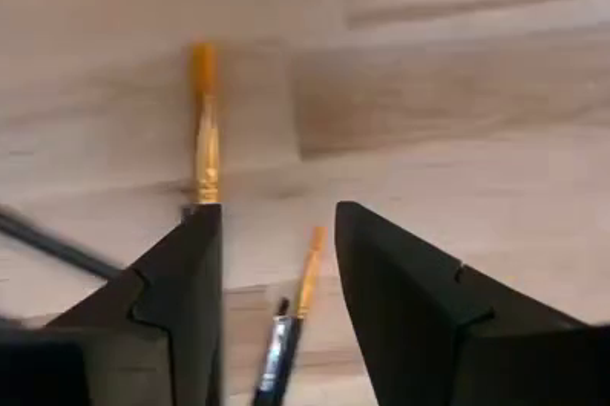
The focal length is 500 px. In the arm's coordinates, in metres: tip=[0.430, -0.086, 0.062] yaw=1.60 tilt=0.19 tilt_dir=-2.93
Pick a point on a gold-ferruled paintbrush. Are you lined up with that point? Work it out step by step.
Gold-ferruled paintbrush: at (204, 51)
Spot straight below the gripper: (276, 151)
Error right in the picture ≈ -0.026 m
Error up in the picture ≈ 0.036 m
Picture right, in the arm's axes = (cos(yaw), sin(yaw)) = (cos(1.60), sin(1.60)) = (-0.029, 1.000)
Picture up, in the arm's axes = (-sin(yaw), cos(yaw)) = (-1.000, -0.029)
Move = error right * picture right + error up * picture up = -0.026 * (-0.029, 1.000) + 0.036 * (-1.000, -0.029) = (-0.035, -0.027) m
Target = tip + move = (0.430, -0.086) + (-0.035, -0.027) = (0.395, -0.113) m
Distance to move = sqrt((-0.035)^2 + (-0.027)^2) = 0.044 m
Lined up (within 0.02 m)? 0.044 >= 0.02, so no
